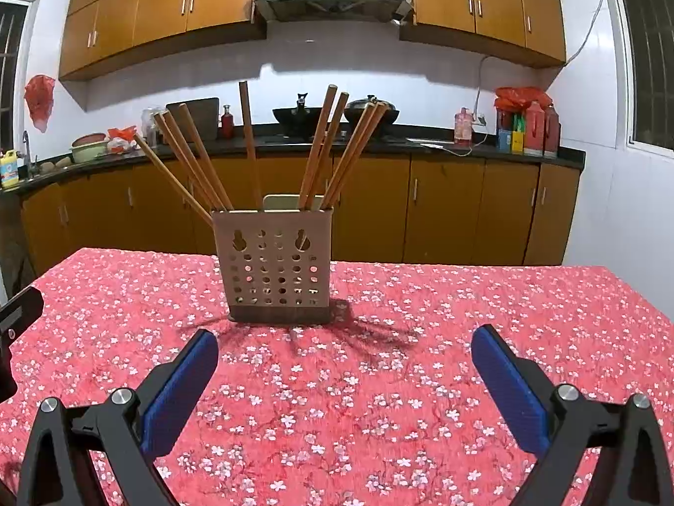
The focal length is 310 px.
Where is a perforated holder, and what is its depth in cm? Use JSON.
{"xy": [275, 256], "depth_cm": 32.3}
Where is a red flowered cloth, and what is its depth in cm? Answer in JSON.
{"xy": [358, 437], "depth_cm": 21.1}
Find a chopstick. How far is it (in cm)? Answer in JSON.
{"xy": [311, 165], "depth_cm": 27.0}
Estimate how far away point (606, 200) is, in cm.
126.3
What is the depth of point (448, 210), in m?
1.52
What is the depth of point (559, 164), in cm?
144.3
